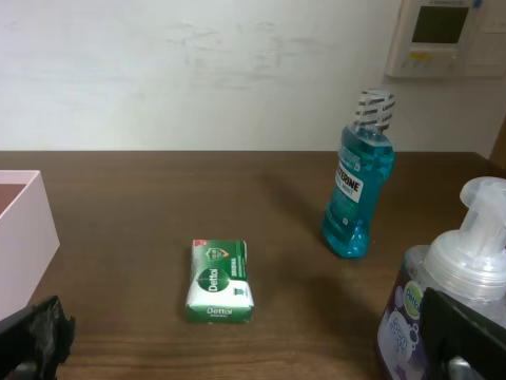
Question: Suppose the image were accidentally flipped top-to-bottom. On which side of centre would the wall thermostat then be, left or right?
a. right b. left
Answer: a. right

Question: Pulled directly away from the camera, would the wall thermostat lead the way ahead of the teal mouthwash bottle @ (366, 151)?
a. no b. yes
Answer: b. yes

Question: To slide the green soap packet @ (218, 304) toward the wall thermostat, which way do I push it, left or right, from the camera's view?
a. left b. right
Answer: b. right

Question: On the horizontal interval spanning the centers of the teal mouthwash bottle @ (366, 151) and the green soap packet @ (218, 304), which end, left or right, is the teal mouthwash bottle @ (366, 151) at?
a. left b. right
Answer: b. right

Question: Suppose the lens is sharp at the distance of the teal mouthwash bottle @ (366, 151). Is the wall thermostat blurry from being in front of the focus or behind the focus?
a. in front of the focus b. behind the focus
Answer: b. behind the focus

